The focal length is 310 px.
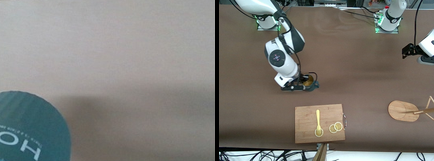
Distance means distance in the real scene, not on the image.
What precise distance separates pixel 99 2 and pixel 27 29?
0.075 metres

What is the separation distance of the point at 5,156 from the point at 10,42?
0.204m

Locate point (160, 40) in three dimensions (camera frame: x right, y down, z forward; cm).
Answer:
(5.0, -3.8, 30.3)

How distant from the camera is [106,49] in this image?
1.000 feet

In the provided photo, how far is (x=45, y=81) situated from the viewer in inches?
12.20

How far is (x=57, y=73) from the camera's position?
309 millimetres

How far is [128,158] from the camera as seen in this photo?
31.7 centimetres

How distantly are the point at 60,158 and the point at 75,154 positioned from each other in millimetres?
165

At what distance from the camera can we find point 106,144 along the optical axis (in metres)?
0.316

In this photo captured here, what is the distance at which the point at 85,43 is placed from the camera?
0.305 meters

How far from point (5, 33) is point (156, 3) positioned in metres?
0.149

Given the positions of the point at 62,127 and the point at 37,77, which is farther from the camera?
the point at 37,77

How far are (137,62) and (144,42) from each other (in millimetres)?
21

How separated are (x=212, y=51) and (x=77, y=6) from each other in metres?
0.135

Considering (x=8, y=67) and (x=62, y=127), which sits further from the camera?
(x=8, y=67)

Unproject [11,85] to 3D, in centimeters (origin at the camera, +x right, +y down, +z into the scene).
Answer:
(-9.8, 0.5, 31.1)

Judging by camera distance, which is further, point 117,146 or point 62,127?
point 117,146

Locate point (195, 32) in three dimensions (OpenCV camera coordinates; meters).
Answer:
(0.083, -0.045, 0.301)

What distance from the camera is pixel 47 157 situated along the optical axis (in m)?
0.145

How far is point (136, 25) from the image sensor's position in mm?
302

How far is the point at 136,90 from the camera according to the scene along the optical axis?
1.013ft
